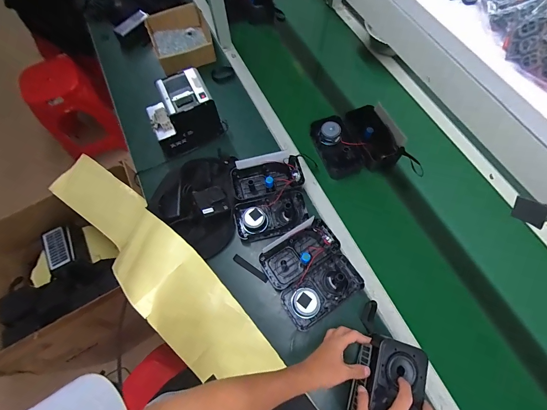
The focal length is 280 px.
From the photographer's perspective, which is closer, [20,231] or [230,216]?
[230,216]

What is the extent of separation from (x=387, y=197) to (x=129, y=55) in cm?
89.0

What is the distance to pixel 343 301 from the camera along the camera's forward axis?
631 mm

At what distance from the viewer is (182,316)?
1.851 feet

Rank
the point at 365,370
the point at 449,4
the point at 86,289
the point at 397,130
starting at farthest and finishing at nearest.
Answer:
the point at 86,289 > the point at 397,130 > the point at 365,370 > the point at 449,4

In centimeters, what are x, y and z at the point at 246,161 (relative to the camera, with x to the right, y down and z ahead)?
(-6.6, -10.7, 67.6)

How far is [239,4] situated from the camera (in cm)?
94.3

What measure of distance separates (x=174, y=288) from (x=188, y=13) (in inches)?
34.91

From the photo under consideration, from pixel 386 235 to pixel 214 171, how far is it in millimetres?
455

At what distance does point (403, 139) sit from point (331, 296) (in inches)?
17.40

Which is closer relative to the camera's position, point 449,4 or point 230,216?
point 449,4

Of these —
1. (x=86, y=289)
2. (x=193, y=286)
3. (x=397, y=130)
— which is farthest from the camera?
(x=86, y=289)

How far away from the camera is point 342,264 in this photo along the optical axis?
2.138 feet

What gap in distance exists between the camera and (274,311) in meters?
0.64

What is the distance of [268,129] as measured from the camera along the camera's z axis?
0.81m

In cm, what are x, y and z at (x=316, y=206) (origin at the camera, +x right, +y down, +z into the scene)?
(11.2, 0.5, 72.5)

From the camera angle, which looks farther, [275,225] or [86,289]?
[86,289]

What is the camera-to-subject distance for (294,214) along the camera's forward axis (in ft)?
2.34

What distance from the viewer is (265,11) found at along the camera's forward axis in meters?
0.99

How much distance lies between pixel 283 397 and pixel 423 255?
0.42 meters

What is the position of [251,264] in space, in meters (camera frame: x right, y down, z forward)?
(-0.054, 0.147, 0.680)

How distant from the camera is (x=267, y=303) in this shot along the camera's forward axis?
0.65 m

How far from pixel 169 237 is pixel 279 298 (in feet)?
0.93
